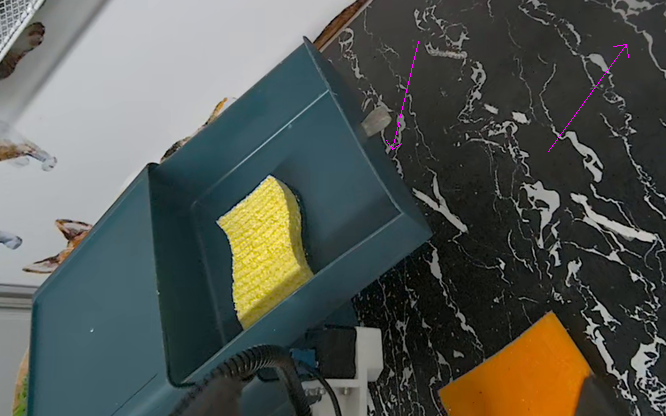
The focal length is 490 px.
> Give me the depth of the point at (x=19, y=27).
Approximately 462 mm.
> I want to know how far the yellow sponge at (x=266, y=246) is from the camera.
I'd estimate 413 mm.
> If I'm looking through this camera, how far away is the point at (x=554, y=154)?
Looks like 423 mm.
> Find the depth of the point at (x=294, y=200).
427 mm.
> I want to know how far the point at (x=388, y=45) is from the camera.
It's about 596 mm away.
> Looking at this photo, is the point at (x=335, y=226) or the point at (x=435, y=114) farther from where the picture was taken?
The point at (x=435, y=114) lies farther out.
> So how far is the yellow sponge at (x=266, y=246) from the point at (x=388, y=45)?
approx 312 mm
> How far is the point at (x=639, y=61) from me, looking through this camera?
I'd estimate 380 mm.
